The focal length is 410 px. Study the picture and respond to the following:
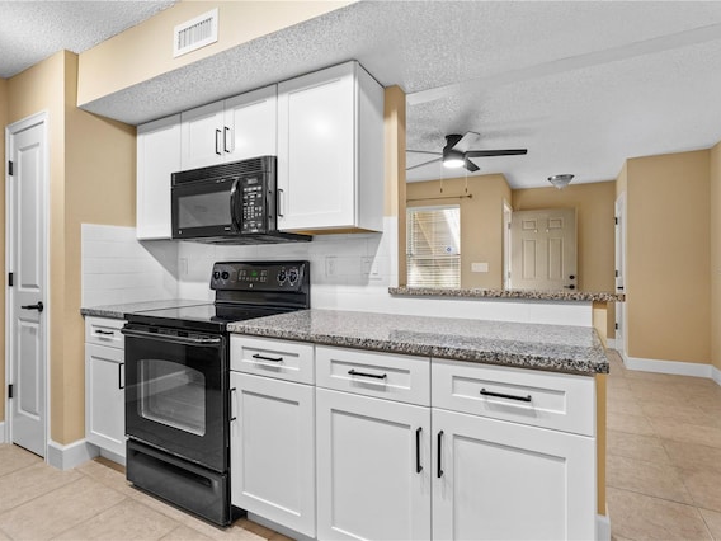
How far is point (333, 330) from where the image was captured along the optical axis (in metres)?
1.63

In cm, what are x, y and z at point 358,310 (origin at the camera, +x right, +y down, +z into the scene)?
(-1, 22, 231)

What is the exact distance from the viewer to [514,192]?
6.55m

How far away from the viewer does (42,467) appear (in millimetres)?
2375

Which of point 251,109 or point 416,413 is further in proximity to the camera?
point 251,109

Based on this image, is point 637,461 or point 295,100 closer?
point 295,100

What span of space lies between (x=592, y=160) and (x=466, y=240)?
185 centimetres

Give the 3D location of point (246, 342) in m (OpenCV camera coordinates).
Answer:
(-0.49, 0.31, 1.77)

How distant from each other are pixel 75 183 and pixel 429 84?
2118mm

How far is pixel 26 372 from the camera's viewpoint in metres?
2.61

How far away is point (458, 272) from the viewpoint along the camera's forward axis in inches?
239

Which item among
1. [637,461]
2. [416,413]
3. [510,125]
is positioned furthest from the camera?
[510,125]

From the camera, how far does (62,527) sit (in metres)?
1.83

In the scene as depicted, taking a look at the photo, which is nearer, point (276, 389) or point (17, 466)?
point (276, 389)

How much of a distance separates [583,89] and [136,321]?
10.5 feet

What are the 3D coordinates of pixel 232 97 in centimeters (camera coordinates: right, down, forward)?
(-72, -98, 232)

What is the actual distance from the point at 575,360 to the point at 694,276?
4425 mm

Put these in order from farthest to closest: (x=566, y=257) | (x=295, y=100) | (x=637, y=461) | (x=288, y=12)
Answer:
(x=566, y=257)
(x=637, y=461)
(x=295, y=100)
(x=288, y=12)

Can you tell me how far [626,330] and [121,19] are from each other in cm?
552

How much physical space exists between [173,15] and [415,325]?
1.91m

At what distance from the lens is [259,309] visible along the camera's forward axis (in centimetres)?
244

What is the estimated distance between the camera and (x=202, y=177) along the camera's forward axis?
236cm

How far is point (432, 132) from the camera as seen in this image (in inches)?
152
